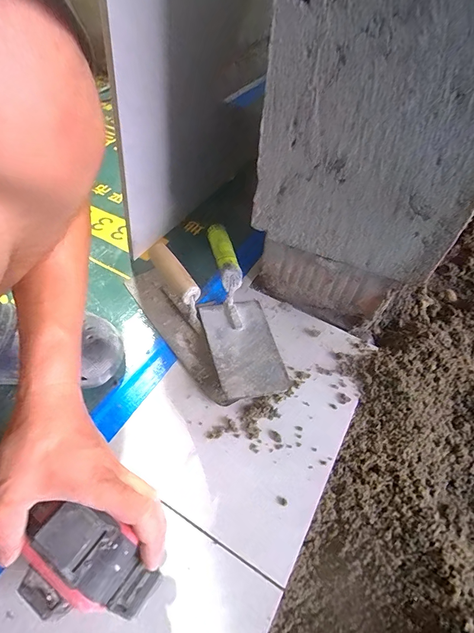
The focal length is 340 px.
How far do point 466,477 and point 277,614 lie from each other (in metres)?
0.309

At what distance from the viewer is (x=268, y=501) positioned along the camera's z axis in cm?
37.6

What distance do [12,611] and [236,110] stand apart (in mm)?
852

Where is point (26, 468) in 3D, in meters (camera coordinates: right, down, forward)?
(-0.147, 0.106, 0.241)

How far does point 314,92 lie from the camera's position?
0.336m

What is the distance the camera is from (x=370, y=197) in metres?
0.374

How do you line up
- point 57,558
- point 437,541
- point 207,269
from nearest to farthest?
1. point 57,558
2. point 437,541
3. point 207,269

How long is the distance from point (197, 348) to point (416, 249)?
0.301m

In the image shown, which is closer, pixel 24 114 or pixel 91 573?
pixel 24 114

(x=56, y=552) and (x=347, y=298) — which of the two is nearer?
(x=56, y=552)

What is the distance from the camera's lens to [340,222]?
419 mm

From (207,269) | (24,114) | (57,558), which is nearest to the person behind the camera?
(24,114)

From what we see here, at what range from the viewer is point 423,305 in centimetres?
65.1

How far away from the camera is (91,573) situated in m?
0.253

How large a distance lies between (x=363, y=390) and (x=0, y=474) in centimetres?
40.5

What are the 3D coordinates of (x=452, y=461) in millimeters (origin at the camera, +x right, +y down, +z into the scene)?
(292, 196, 467)

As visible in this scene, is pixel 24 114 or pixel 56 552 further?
pixel 56 552

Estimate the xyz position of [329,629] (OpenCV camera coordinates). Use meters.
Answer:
(0.083, 0.282, 0.311)

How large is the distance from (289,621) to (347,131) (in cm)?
46.9

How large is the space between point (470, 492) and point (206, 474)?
34.5 centimetres

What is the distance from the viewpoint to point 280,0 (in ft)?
0.987

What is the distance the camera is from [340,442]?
421 mm

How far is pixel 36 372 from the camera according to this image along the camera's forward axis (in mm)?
268
